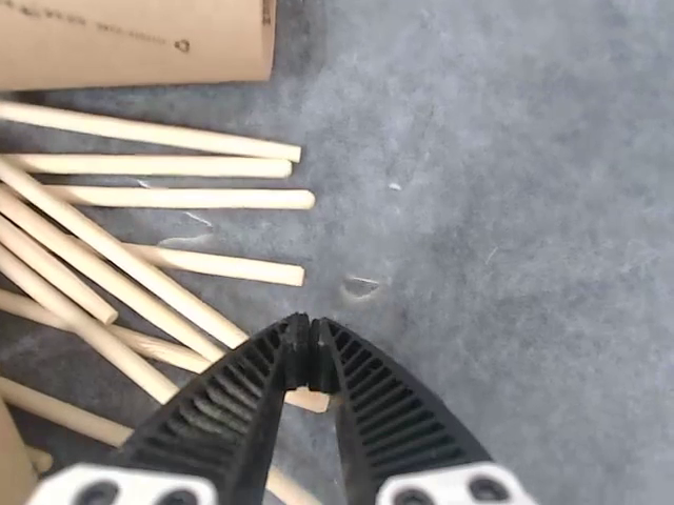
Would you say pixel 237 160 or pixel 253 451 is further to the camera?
pixel 237 160

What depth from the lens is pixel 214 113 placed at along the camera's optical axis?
0.146 meters

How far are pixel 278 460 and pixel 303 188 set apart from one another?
0.078m

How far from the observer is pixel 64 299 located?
0.142 meters

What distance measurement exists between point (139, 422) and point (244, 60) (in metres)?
0.104

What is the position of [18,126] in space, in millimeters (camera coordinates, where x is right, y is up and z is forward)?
(-97, 37, 149)

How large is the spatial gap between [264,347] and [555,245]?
8.5 cm

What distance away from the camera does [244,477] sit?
0.273 ft

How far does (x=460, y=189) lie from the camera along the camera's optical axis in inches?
5.44

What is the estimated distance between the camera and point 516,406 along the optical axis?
5.13 inches

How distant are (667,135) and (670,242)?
0.101 feet

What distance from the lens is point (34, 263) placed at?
0.143m

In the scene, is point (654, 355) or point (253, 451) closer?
point (253, 451)

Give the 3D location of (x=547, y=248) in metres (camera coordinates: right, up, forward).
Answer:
(0.061, -0.001, 0.135)

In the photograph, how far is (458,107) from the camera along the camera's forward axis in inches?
5.55

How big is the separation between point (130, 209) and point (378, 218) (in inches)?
2.93

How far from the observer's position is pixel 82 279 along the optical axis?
14.4cm

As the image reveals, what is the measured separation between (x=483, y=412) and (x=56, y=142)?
14.9 centimetres

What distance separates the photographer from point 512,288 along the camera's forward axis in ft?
0.440

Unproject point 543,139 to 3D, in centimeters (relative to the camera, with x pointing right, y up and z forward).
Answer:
(6.1, 3.1, 13.8)

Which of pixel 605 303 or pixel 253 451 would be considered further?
pixel 605 303
